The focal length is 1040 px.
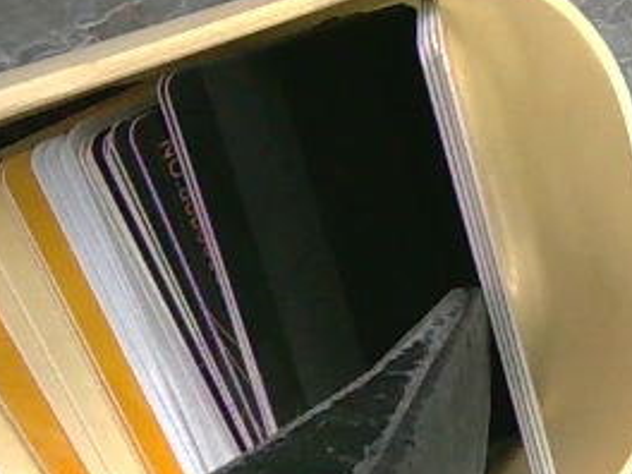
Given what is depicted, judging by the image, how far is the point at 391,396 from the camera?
104 mm

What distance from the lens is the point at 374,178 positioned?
0.565 feet

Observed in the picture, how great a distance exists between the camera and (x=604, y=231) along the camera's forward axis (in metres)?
0.188

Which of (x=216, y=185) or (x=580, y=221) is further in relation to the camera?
(x=580, y=221)

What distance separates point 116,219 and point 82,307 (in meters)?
0.014

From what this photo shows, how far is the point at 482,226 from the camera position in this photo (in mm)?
181

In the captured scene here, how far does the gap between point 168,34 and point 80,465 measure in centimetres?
7.1

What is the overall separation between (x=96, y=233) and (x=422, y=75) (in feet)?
0.183

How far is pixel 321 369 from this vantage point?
167mm

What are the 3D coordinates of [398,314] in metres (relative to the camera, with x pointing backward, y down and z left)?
(-0.174, 0.013, -0.014)

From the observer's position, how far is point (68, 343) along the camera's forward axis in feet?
0.536

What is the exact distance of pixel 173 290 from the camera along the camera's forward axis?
0.160 metres

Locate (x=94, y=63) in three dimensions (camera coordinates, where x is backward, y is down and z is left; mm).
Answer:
(-134, -21, 25)

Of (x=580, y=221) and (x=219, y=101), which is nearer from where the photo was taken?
(x=219, y=101)

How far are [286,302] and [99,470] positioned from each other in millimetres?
40

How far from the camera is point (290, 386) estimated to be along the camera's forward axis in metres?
0.165

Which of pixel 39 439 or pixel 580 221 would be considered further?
pixel 580 221

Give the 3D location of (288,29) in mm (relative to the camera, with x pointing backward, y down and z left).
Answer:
(-160, -31, 4)

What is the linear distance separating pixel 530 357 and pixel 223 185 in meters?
0.079

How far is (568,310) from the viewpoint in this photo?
0.653 ft
